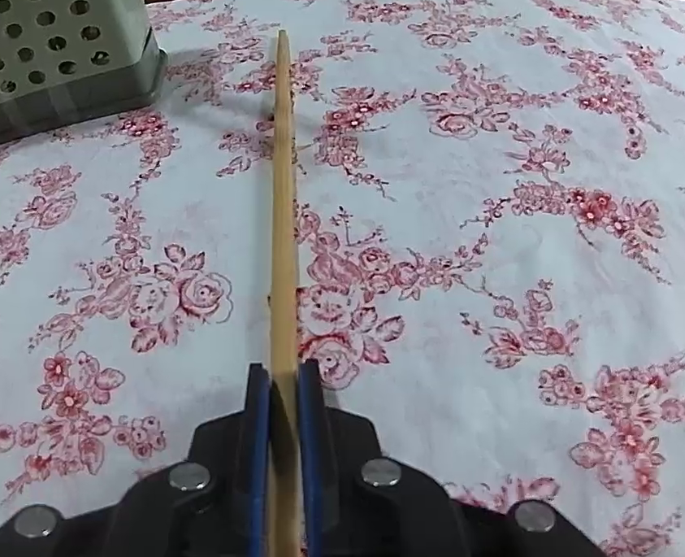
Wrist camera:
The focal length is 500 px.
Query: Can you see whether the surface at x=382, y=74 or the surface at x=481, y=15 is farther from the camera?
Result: the surface at x=481, y=15
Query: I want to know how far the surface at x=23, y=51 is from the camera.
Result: 7.2 in
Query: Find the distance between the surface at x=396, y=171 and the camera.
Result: 7.1 in
